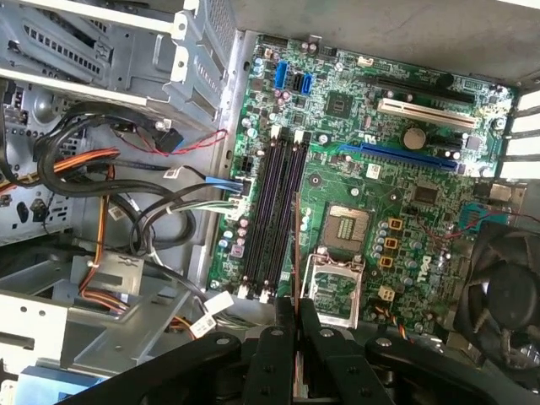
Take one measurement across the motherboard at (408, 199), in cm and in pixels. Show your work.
Physical size ~ 24.5 cm
Edges: (232, 164), (507, 220)
Size in pixels = sqrt((507 - 232)**2 + (220 - 164)**2) = 281 px
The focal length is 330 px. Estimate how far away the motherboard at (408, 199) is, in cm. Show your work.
Distance from the camera = focal length * physical size / size in pixels = 330 * 24.5 / 281 = 28.8 cm
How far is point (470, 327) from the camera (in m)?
0.251
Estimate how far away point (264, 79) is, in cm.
30.3
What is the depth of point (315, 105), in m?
0.305
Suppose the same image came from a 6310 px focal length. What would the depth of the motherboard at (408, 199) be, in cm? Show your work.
Distance from the camera = focal length * physical size / size in pixels = 6310 * 24.5 / 281 = 550.2 cm
